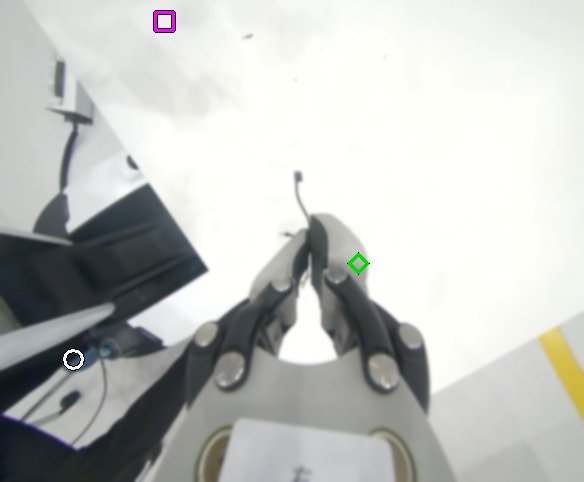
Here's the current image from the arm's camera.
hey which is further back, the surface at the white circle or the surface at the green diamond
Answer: the surface at the white circle
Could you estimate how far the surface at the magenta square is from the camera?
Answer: 25.3 cm
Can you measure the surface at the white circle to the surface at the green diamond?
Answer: 107.8 cm
